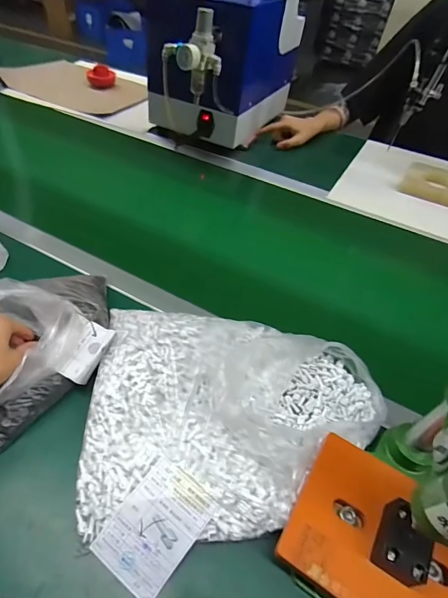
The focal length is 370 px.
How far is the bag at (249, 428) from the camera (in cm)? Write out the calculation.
Opposite edges: (84, 422), (383, 422)
True size ≈ 34.6 cm
Size in the image = 383 − 84 = 299 px
Depth = focal length × true size / size in the image = 370 × 34.6 / 299 = 42.8 cm
